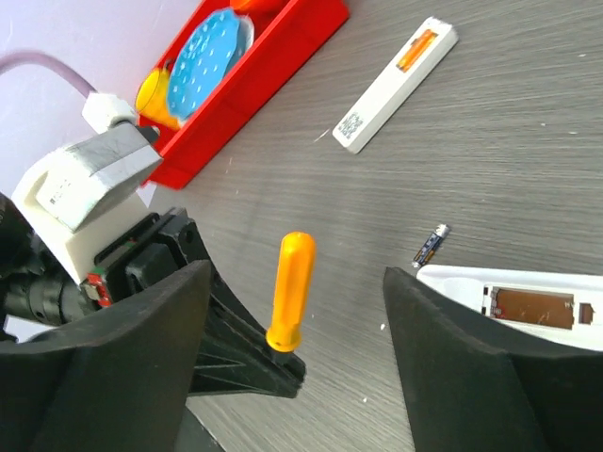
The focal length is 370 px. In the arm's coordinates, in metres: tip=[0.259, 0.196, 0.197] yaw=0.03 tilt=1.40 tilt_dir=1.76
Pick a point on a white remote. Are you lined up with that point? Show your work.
White remote: at (528, 301)
Spot straight below the gripper: (464, 333)
Error right in the image ≈ 0.049 m
Error up in the image ≈ 0.013 m
Image right, in the arm's axes = (cos(yaw), sin(yaw)) = (cos(0.03), sin(0.03)) = (1.000, 0.030)
Image up, in the arm's axes = (-sin(yaw), cos(yaw)) = (-0.030, 1.000)
Move = error right × image right + error up × image up = 0.049 × (1.000, 0.030) + 0.013 × (-0.030, 1.000) = (0.049, 0.014) m
New position = tip + move = (0.259, 0.196) + (0.049, 0.014) = (0.308, 0.210) m
Length of the move = √(0.049² + 0.014²) = 0.051 m
Lined up (within 0.02 m)? 0.051 ≥ 0.02, so no
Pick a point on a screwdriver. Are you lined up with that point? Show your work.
Screwdriver: at (290, 291)
Spot straight below the gripper: (464, 333)
Error right in the image ≈ -0.023 m
Error up in the image ≈ 0.001 m
Image right, in the arm's axes = (cos(yaw), sin(yaw)) = (cos(0.03), sin(0.03)) = (1.000, 0.030)
Image up, in the arm's axes = (-sin(yaw), cos(yaw)) = (-0.030, 1.000)
Move = error right × image right + error up × image up = -0.023 × (1.000, 0.030) + 0.001 × (-0.030, 1.000) = (-0.023, 0.000) m
New position = tip + move = (0.259, 0.196) + (-0.023, 0.000) = (0.236, 0.196) m
Length of the move = √((-0.023)² + 0.000²) = 0.023 m
Lined up (within 0.02 m)? 0.023 ≥ 0.02, so no
